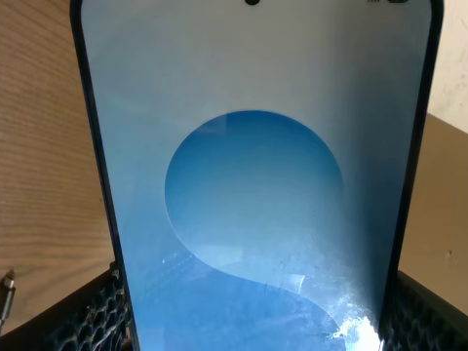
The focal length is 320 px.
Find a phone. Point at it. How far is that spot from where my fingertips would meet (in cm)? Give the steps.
Where the fingertips would meet: pixel (254, 288), depth ~ 9.5 cm
Phone: pixel (258, 97), depth ~ 7.2 cm
Forward = object depth - fingertip depth = 7.2 - 9.5 = -2.3 cm
Right of the fingertips ~ 0.1 cm
Down from the fingertips ~ -5.2 cm
Distance = sqrt(forward**2 + right**2 + down**2) = sqrt((-2.3)**2 + 0.1**2 + (-5.2)**2) = 5.7 cm
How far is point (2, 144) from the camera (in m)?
0.169
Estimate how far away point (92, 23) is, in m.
0.067
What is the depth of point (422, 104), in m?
0.070
